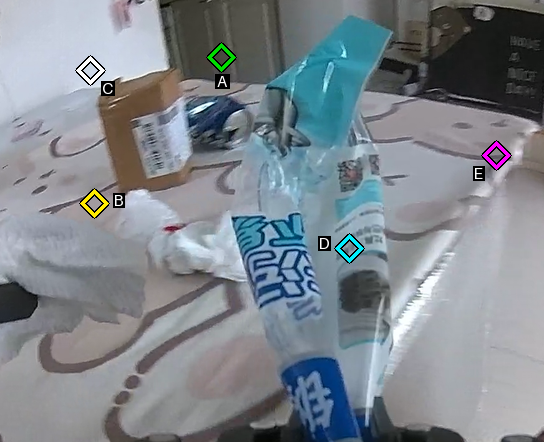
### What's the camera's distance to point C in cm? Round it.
134cm

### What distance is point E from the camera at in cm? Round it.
48cm

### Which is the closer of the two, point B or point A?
point B

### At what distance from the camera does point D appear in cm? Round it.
13cm

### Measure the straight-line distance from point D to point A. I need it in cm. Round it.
293cm

